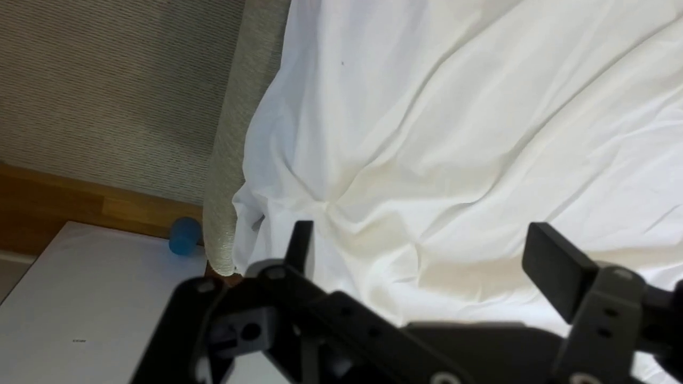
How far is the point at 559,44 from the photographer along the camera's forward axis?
286 millimetres

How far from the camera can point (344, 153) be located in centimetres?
29.3

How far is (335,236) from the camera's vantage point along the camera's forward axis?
0.295m

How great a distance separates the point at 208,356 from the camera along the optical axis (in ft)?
0.289

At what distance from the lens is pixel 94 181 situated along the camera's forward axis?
3.172 ft

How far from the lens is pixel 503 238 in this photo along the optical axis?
1.173 feet

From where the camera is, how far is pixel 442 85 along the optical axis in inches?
11.07

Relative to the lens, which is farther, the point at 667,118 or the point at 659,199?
the point at 659,199

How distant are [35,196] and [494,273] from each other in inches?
42.40

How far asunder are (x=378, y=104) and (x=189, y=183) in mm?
836

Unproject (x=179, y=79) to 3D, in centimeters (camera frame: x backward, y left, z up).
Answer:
(-88.9, 37.3, 26.1)

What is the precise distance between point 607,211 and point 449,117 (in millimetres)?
201

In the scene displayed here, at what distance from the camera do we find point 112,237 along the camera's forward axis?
39.18 inches

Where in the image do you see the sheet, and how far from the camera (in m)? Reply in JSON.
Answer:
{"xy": [454, 133], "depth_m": 0.300}

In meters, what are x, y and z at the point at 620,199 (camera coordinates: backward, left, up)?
(-0.366, -0.259, -0.005)

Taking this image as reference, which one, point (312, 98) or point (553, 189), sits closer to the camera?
point (312, 98)

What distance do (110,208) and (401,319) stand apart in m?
0.918

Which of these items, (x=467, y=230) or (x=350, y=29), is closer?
(x=350, y=29)
